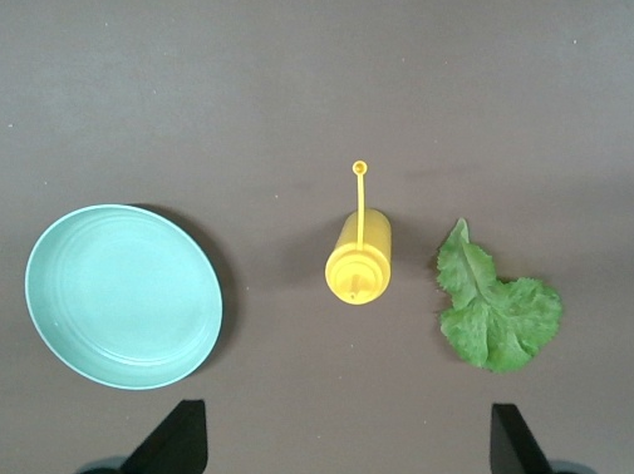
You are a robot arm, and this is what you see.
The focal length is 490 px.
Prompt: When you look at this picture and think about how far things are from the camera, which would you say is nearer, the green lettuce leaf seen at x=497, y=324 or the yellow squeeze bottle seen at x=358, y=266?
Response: the yellow squeeze bottle

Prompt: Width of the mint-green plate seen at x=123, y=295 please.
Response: 7.8 inches

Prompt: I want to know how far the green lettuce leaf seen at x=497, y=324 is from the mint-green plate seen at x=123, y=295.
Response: 15.3 inches

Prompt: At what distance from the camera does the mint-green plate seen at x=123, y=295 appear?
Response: 19.8 inches

